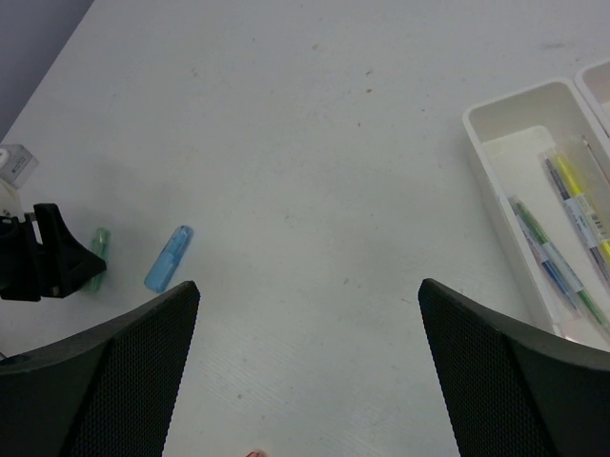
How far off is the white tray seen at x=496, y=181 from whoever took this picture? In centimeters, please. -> 31.7 cm
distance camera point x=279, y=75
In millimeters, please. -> 497 mm
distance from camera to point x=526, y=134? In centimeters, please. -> 37.7 cm
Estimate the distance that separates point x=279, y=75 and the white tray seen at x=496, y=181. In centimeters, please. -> 31.6 cm
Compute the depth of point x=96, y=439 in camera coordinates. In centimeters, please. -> 8.0 cm
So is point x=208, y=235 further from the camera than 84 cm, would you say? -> no
